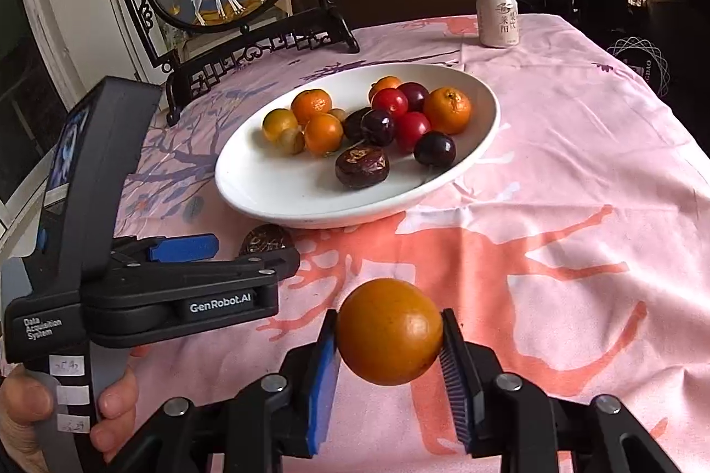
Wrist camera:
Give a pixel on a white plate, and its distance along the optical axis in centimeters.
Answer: (x=266, y=183), 28.0 centimeters
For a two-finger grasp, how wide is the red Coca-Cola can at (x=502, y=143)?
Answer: I can't tell, because I don't see any red Coca-Cola can.
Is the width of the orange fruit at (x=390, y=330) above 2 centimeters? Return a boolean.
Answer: True
